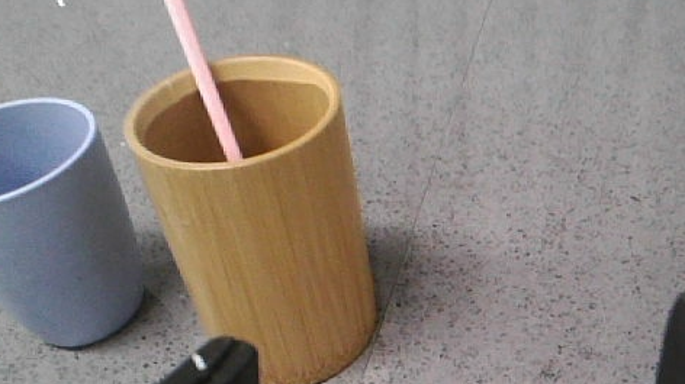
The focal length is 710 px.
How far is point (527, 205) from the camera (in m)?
0.419
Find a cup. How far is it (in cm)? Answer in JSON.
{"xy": [58, 248], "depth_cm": 31.1}
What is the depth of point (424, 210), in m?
0.420
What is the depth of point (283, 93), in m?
0.313
